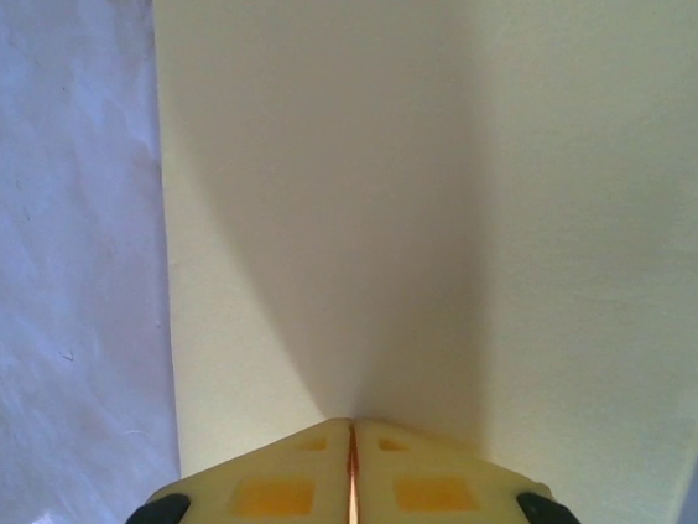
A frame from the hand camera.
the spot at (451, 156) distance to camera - 7.1 cm
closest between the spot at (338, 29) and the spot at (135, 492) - the spot at (338, 29)
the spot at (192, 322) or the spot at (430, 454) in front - the spot at (430, 454)
